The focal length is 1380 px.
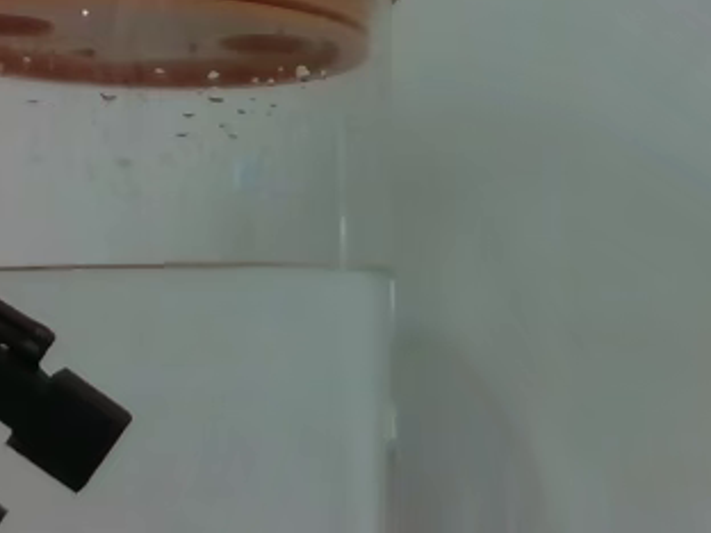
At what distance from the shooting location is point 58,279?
336mm

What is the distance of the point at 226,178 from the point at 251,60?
31mm

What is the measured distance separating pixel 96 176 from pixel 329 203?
0.06 meters

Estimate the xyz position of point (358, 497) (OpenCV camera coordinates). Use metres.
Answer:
(0.001, 0.060, 0.362)

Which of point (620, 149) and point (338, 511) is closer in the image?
point (338, 511)

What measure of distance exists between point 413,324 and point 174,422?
17.3 centimetres

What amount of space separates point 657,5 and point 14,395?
0.823 feet

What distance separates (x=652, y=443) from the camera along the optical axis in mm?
440

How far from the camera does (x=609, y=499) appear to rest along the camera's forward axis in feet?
1.48

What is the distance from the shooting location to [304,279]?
35.4 centimetres

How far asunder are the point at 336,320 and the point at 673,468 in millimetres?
140

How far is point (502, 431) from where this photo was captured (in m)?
0.47

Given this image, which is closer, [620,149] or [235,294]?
[235,294]

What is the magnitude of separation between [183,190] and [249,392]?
53 millimetres

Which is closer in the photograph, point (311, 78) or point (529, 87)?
point (311, 78)

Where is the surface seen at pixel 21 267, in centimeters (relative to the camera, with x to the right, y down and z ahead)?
(-7.9, 0.0, 33.8)

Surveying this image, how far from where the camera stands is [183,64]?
34.5cm

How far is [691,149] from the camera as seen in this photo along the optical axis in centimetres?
43.1

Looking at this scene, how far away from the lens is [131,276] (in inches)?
13.28

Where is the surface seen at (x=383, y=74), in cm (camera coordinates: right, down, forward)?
(0.8, -5.5, 39.6)

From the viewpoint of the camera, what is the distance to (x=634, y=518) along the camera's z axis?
0.45 meters
